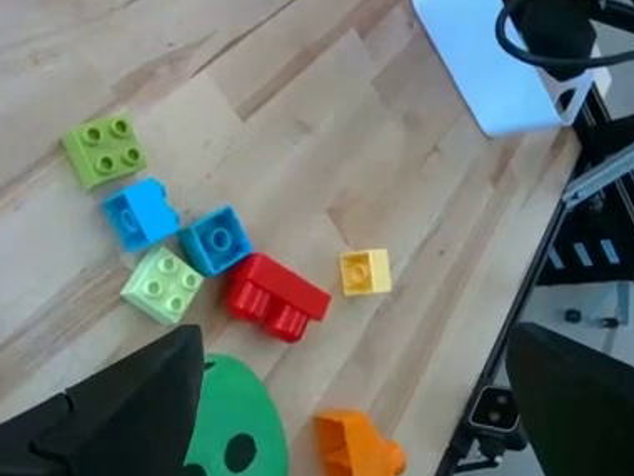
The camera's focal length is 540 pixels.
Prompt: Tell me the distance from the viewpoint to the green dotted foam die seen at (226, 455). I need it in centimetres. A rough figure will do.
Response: 24

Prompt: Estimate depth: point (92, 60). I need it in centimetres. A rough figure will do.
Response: 31

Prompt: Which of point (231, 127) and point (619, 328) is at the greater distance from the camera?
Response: point (619, 328)

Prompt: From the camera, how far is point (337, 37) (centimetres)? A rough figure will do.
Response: 44

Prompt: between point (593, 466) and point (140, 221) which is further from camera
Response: point (140, 221)

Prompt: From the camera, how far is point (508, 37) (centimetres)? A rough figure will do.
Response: 45

